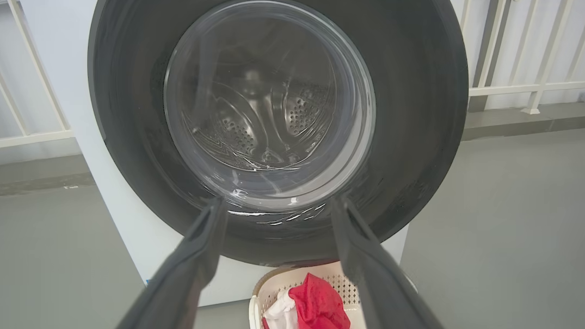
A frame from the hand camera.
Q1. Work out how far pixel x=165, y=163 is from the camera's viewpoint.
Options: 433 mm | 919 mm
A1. 433 mm

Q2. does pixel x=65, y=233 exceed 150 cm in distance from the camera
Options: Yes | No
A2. No

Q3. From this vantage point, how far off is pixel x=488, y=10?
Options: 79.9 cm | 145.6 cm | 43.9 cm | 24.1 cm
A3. 145.6 cm

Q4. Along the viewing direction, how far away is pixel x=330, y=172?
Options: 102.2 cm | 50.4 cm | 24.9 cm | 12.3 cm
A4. 50.4 cm

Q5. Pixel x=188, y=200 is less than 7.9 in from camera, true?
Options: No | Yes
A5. No

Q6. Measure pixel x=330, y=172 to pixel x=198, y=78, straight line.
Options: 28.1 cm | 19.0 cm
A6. 28.1 cm

